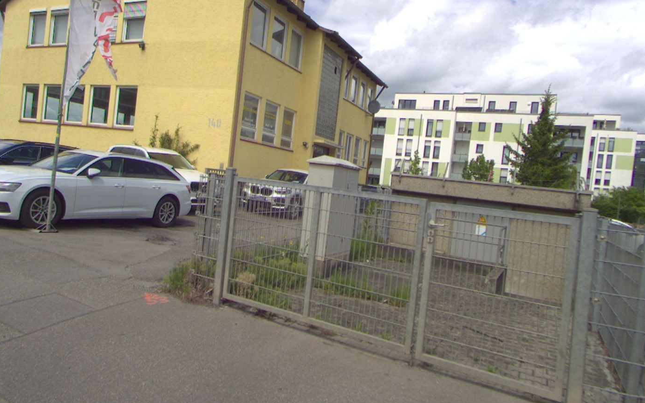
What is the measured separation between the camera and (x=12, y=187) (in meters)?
7.01

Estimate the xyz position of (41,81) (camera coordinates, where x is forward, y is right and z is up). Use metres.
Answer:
(19.72, -12.83, 5.25)

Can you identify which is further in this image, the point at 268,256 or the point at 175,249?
the point at 175,249

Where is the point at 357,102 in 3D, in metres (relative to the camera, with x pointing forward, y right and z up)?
(27.26, 2.02, 5.66)

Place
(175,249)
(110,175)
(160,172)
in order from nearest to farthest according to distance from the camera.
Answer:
(175,249) → (110,175) → (160,172)

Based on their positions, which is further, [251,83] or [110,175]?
[251,83]

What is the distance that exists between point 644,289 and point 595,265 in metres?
0.96

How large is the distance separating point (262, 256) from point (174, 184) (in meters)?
4.80

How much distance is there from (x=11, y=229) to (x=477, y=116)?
63142 millimetres

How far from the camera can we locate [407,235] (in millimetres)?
11763

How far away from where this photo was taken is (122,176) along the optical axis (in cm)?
897

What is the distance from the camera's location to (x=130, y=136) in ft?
57.7

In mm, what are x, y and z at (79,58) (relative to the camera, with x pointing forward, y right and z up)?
(7336, -4098, 2313)

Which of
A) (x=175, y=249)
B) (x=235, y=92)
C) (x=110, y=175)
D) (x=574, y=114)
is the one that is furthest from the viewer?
(x=574, y=114)

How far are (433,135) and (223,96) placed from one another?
53.0 m

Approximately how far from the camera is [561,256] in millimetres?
10338

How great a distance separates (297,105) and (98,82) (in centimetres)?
847

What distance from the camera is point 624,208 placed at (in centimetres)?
6720

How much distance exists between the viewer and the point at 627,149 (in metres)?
83.1

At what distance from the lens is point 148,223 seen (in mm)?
10335

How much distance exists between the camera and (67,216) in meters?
7.89

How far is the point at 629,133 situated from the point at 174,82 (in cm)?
8820

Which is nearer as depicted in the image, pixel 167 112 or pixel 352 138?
pixel 167 112
